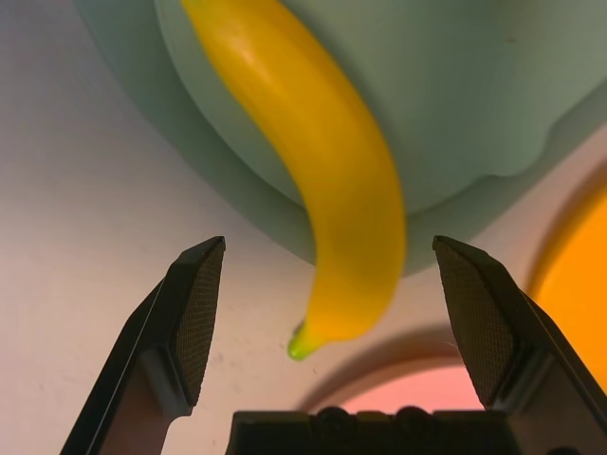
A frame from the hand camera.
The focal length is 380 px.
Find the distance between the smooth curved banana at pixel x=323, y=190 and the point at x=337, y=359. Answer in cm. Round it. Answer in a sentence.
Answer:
That's roughly 10 cm.
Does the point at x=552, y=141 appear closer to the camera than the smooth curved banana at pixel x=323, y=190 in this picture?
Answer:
No.
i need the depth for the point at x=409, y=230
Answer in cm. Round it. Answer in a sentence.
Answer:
The point at x=409, y=230 sits about 18 cm away.
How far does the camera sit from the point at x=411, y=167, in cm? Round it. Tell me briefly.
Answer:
17 cm.
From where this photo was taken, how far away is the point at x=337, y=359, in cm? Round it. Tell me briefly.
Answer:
Close to 20 cm.
